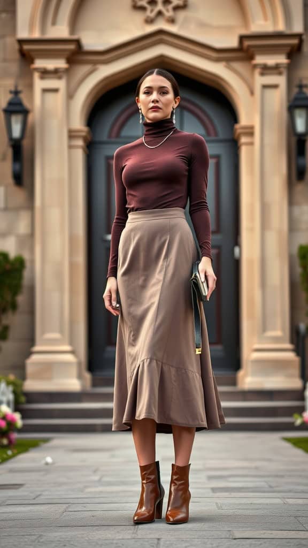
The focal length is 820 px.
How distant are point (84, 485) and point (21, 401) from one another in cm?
342

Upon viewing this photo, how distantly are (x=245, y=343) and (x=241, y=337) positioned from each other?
0.35 feet

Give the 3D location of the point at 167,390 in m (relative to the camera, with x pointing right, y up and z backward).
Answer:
(0.05, -0.44, -3.05)

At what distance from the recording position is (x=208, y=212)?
3334mm

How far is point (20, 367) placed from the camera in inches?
345

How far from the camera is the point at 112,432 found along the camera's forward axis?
7.70 metres

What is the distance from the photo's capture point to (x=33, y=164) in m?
8.83

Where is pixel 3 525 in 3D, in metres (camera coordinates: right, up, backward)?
(-0.55, -0.92, -3.01)

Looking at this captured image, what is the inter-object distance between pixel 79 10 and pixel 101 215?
7.34 feet

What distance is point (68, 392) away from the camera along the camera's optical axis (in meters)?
8.23

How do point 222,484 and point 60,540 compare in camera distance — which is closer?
point 60,540

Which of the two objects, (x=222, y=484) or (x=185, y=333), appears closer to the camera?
(x=185, y=333)

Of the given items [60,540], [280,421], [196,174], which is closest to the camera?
[60,540]

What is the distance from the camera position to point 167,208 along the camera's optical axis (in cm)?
322

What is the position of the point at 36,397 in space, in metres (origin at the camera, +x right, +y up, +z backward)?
(-1.18, -1.23, -8.19)

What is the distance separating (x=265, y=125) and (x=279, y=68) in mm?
613

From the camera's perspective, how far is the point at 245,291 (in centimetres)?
864

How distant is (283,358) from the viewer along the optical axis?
8.30 meters

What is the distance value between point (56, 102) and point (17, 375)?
2932 millimetres

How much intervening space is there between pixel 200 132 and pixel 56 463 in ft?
15.8

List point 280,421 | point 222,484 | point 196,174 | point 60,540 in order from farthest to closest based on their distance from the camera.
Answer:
1. point 280,421
2. point 222,484
3. point 196,174
4. point 60,540

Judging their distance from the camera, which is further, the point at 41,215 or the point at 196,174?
the point at 41,215

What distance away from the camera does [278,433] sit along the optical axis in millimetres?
7484
